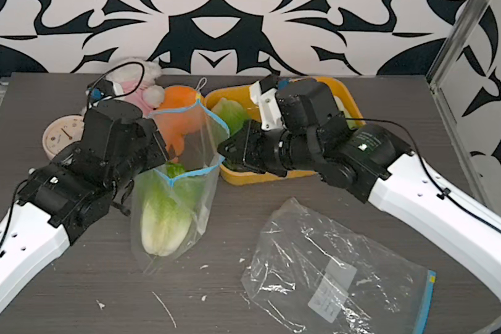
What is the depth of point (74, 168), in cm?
56.5
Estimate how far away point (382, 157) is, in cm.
53.8
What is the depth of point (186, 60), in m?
1.231
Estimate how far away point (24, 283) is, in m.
0.478
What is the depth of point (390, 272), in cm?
89.0
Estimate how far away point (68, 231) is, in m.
0.502
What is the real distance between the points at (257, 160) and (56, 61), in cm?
75.6
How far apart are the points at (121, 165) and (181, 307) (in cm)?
40.6
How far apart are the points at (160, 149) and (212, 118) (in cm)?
15.7
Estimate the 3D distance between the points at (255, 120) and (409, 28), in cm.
71.6
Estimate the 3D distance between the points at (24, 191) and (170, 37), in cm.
74.3
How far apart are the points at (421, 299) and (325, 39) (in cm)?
64.3
